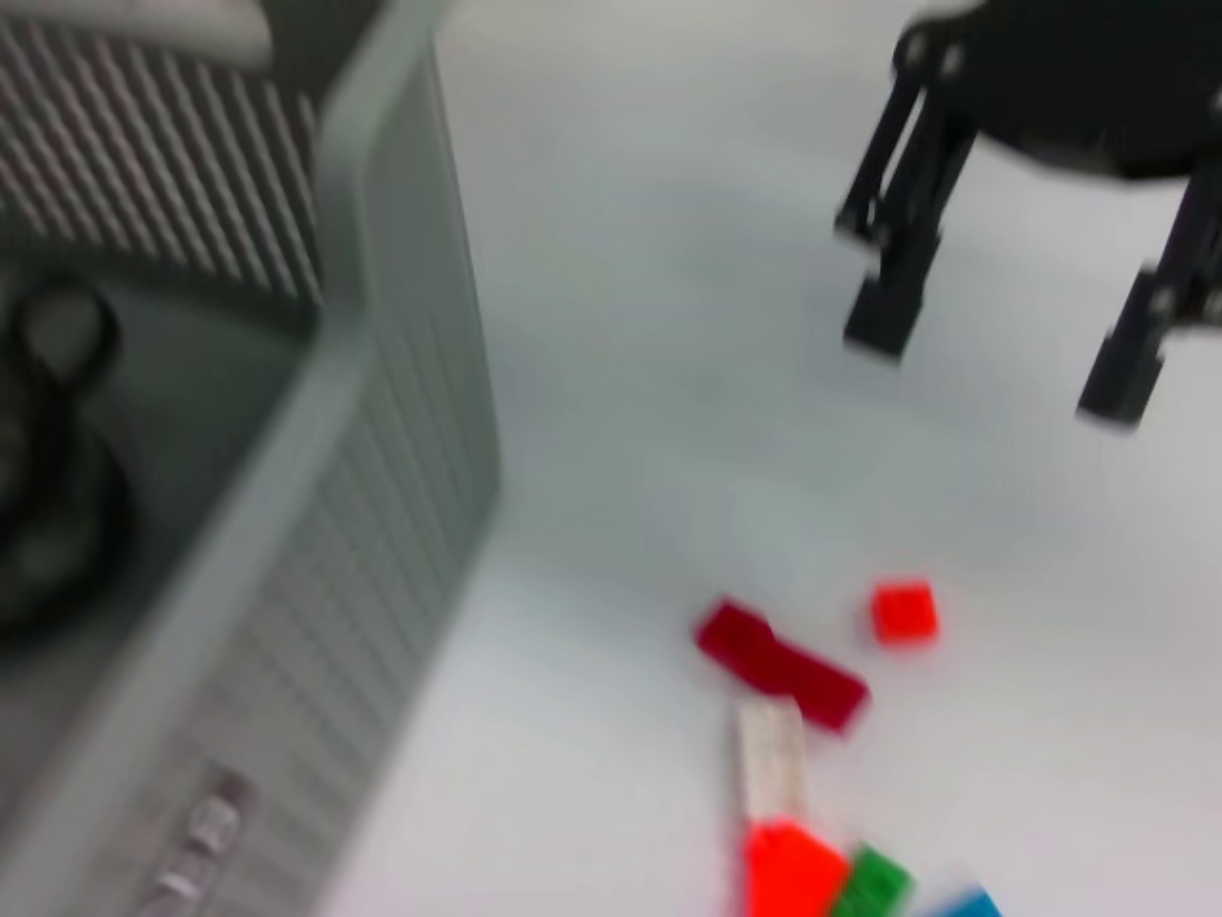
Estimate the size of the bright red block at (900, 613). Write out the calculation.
True size ≈ 1.7 cm
Edge pixels: (873, 617), (934, 609)
Size in the image = √((934 − 873)² + (617 − 609)²) = 62 px
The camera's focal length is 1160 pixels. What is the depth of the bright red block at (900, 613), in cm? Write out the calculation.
Distance = focal length × true size ÷ size in the image = 1160 × 1.7 ÷ 62 = 31.8 cm
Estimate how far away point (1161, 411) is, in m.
0.369
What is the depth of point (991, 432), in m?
0.368
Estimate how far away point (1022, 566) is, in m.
0.345
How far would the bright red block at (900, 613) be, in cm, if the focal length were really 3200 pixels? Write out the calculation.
Distance = focal length × true size ÷ size in the image = 3200 × 1.7 ÷ 62 = 87.7 cm
